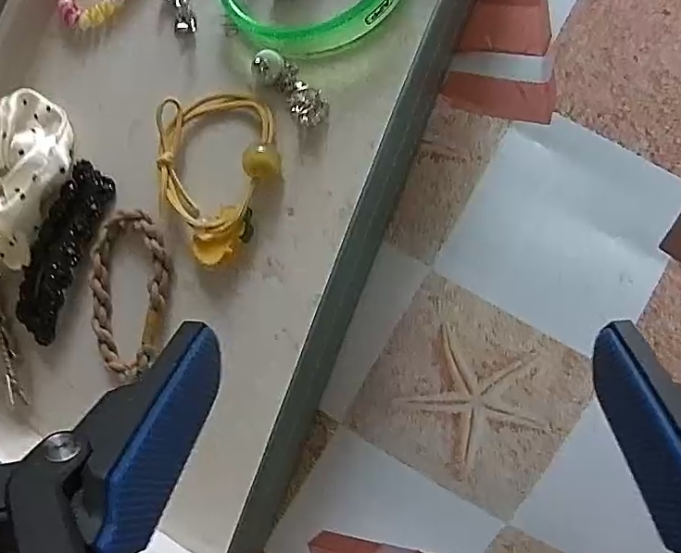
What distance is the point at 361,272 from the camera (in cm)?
17.4

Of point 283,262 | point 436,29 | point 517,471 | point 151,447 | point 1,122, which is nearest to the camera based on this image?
point 151,447

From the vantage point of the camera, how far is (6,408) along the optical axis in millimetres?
243

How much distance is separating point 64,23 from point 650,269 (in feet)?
0.891

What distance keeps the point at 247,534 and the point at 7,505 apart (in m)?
0.112

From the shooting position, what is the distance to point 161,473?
9.8cm

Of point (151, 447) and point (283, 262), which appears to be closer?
point (151, 447)

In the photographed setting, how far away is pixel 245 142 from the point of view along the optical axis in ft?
0.646

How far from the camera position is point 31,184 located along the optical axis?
0.680ft

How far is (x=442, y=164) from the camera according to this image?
0.587 feet

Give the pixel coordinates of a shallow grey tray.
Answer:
[421,106]

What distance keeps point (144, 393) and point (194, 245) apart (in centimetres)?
10.2

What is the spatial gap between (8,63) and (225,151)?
138 mm

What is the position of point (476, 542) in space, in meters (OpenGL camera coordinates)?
(0.043, -0.092, -0.175)

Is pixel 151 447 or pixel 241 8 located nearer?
pixel 151 447

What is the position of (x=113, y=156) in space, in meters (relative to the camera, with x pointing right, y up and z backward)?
(-0.094, 0.046, -0.218)

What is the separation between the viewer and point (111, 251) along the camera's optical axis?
21.6 centimetres

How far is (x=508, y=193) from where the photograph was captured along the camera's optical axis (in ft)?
0.565
